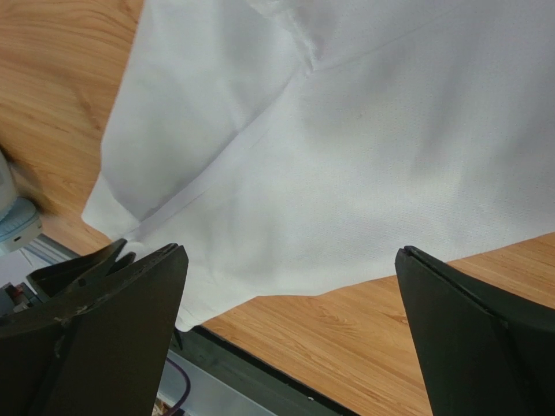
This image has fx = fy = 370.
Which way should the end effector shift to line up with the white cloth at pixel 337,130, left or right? Right.
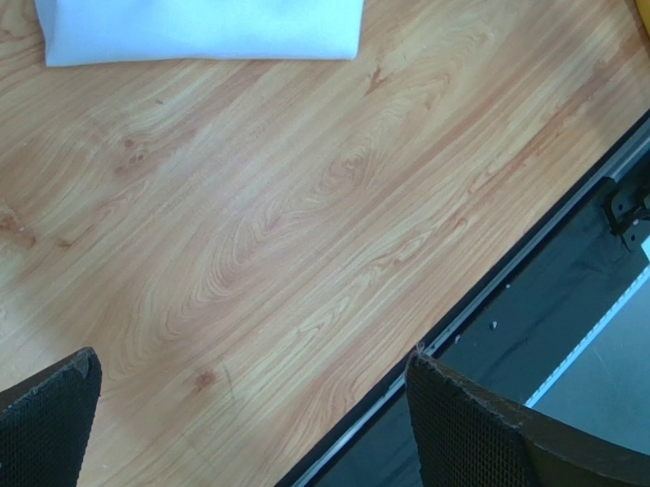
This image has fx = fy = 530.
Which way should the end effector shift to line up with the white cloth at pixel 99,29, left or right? Left.
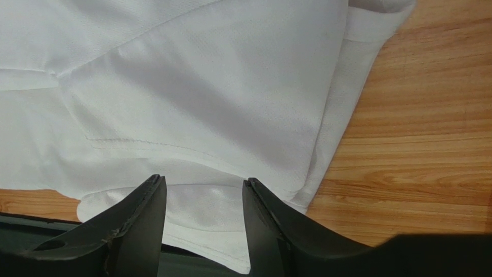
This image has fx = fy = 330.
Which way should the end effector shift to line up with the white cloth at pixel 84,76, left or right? Left.
